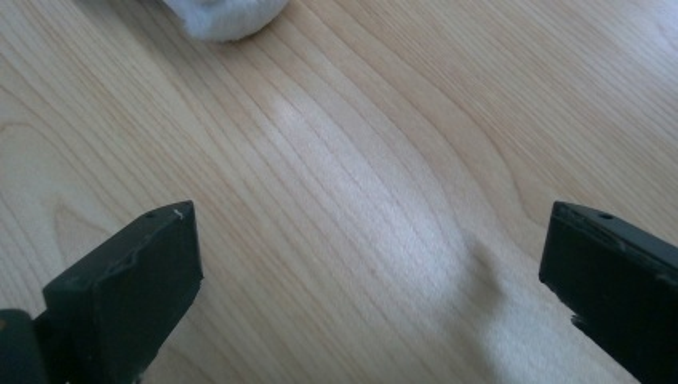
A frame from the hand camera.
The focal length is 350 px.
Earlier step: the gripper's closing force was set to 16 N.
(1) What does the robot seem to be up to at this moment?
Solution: It seems to be holding its open gripper over the surface, perhaps about to reach for something, but the exact task isn't clear.
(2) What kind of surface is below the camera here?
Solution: A light wood-grain surface
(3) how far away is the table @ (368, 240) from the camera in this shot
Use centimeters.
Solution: 11.7 cm
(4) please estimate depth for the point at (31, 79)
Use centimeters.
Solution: 13.5 cm
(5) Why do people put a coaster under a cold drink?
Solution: It catches the moisture that forms on the glass so it doesn't mark the furniture.
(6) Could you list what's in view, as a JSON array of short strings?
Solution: ["two black gripper fingers", "light wood-grain surface", "part of a pale fuzzy object"]
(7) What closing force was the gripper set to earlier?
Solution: 16 N
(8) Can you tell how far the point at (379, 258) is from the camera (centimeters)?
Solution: 11.5 cm
